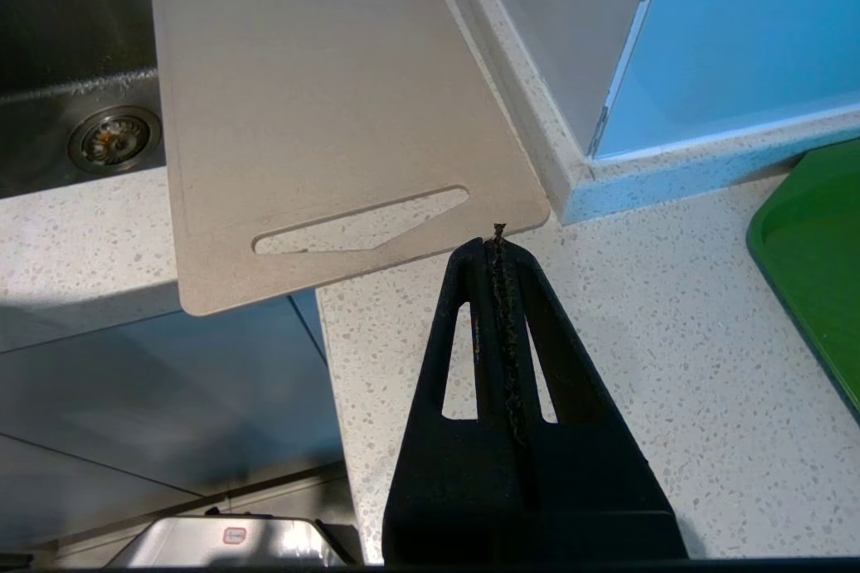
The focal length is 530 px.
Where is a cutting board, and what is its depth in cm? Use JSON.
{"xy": [332, 115], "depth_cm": 40.5}
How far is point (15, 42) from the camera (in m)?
0.657
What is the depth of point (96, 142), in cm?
68.8
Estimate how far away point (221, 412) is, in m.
0.605
